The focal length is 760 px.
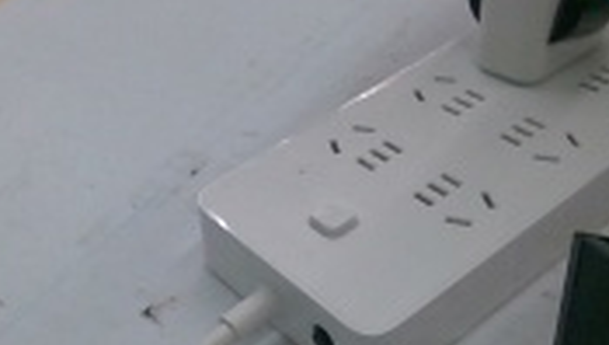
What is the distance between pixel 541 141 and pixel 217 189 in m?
0.109

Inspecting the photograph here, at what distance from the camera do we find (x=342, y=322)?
20.9 cm

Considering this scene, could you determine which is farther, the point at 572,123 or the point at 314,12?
the point at 314,12

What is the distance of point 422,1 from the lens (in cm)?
40.9

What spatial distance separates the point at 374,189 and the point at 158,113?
0.442ft

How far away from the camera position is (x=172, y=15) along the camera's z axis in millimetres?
419

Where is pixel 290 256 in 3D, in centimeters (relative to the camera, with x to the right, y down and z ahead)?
(-0.5, 2.5, 22.9)

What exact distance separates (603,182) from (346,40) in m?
0.163

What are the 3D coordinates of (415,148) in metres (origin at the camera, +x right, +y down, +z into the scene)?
(0.037, -0.007, 0.267)

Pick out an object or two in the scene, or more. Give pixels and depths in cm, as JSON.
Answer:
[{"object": "charger", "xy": [530, 8], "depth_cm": 27.6}]

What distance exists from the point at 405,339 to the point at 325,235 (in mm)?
41

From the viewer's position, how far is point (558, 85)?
0.953ft

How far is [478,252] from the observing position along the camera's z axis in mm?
228

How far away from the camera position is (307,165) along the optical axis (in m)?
0.263

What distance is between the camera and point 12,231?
0.289 meters

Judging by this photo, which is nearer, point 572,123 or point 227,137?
point 572,123

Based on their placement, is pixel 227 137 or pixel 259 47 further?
pixel 259 47

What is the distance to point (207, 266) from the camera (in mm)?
269
